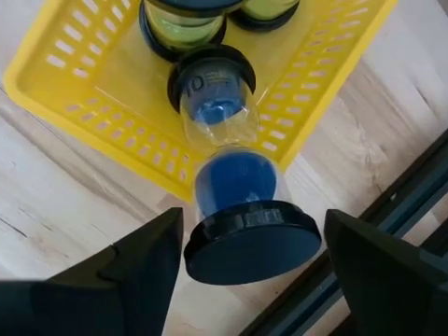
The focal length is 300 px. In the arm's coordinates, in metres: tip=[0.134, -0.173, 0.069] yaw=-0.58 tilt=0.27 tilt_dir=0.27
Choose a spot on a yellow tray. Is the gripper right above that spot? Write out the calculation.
Yellow tray: at (86, 103)
Going straight down, the gripper lands at: (255, 221)
Gap right in the image ~ -0.069 m
Gap up in the image ~ 0.043 m
Image right, in the arm's axes = (cos(yaw), sin(yaw)) = (cos(-0.58), sin(-0.58)) = (0.836, -0.548)
Image up, in the arm's axes = (-sin(yaw), cos(yaw)) = (0.548, 0.836)
Move = gap right * image right + gap up * image up = -0.069 * (0.836, -0.548) + 0.043 * (0.548, 0.836) = (-0.034, 0.074) m
Goal = tip + move = (0.134, -0.173) + (-0.034, 0.074) = (0.100, -0.099) m
Distance to move = sqrt((-0.034)**2 + 0.074**2) = 0.081 m
Lined up (within 0.02 m)? 0.081 >= 0.02, so no
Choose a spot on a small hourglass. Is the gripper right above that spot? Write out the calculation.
Small hourglass: at (224, 140)
Going straight down, the gripper lands at: (255, 221)
Gap right in the image ~ -0.009 m
Gap up in the image ~ 0.028 m
Image right, in the arm's axes = (cos(yaw), sin(yaw)) = (cos(-0.58), sin(-0.58)) = (0.836, -0.548)
Image up, in the arm's axes = (-sin(yaw), cos(yaw)) = (0.548, 0.836)
Move = gap right * image right + gap up * image up = -0.009 * (0.836, -0.548) + 0.028 * (0.548, 0.836) = (0.008, 0.028) m
Goal = tip + move = (0.134, -0.173) + (0.008, 0.028) = (0.142, -0.145) m
Distance to move = sqrt(0.008**2 + 0.028**2) = 0.029 m
Lined up (within 0.02 m)? 0.029 >= 0.02, so no
